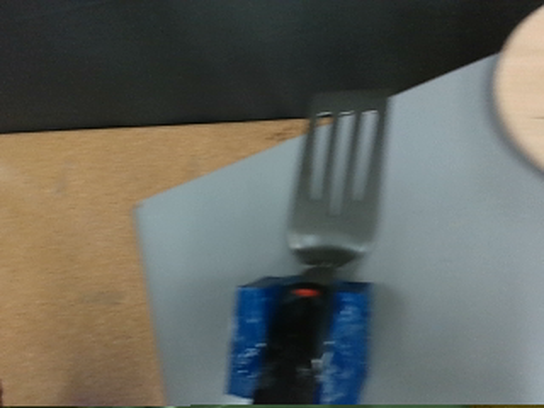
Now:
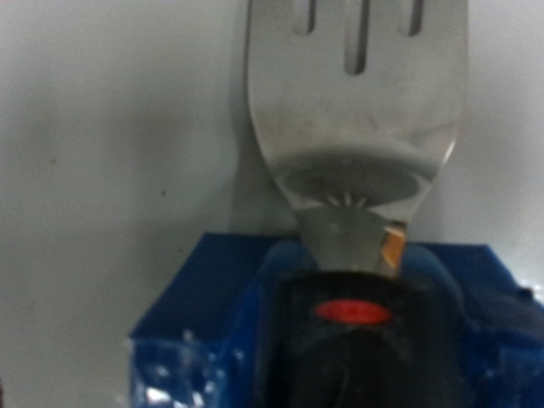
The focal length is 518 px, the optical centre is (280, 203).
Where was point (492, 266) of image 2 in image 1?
[366, 286]
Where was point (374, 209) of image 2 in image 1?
[333, 269]
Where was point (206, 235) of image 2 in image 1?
[266, 276]
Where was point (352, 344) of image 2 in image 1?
[304, 300]
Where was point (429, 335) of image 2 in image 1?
[329, 299]
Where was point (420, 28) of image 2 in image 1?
[362, 199]
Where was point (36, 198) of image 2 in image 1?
[201, 264]
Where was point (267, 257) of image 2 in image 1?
[285, 280]
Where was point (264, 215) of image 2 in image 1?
[292, 273]
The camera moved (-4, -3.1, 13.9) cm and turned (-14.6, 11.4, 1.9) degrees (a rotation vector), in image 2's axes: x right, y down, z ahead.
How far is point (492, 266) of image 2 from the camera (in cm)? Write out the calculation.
Match in image 1: (366, 286)
Lens distortion: small
With the camera's turn undone = (366, 286) rotated by (14.6, -11.4, -1.9) degrees = (262, 151)
Shift in x = 262 − 492 = -230 px
Pixels from centre = 262 − 280 = -18 px
Depth = (focal length × move right − pixels from centre × move ahead) ÷ shift = (518 × (-4) − (-18) × 13.9) ÷ (-230) = (-2072 − (-250.2)) ÷ (-230) = -1821.8 ÷ (-230) = 7.9 cm
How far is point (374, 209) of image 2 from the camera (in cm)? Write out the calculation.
Match in image 1: (333, 269)
Lens distortion: small
With the camera's turn undone = (333, 269) rotated by (14.6, -11.4, -1.9) degrees = (229, 136)
Shift in x = 229 − 374 = -145 px
Pixels from centre = 229 − 280 = -51 px
Depth = (focal length × move right − pixels from centre × move ahead) ÷ shift = (518 × (-4) − (-51) × 13.9) ÷ (-145) = (-2072 − (-708.9)) ÷ (-145) = -1363.1 ÷ (-145) = 9.4 cm
